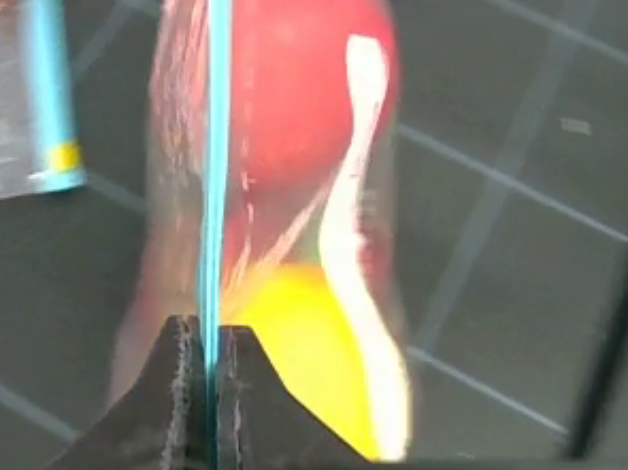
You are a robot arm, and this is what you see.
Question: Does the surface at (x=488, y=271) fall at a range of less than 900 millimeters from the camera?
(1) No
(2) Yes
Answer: 2

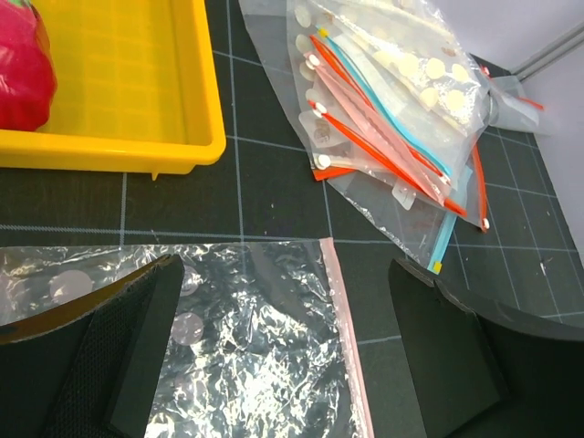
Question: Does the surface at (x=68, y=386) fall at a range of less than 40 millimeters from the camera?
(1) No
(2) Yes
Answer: 1

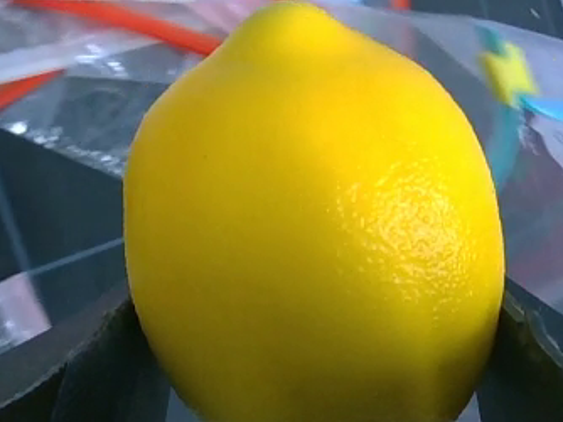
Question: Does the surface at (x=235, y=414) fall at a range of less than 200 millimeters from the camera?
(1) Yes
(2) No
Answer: 1

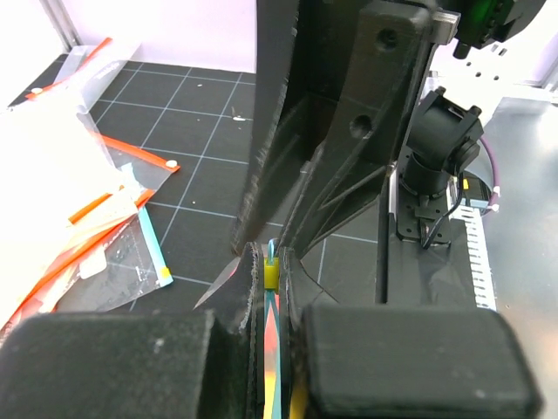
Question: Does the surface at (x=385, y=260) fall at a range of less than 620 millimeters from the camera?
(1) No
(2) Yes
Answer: 2

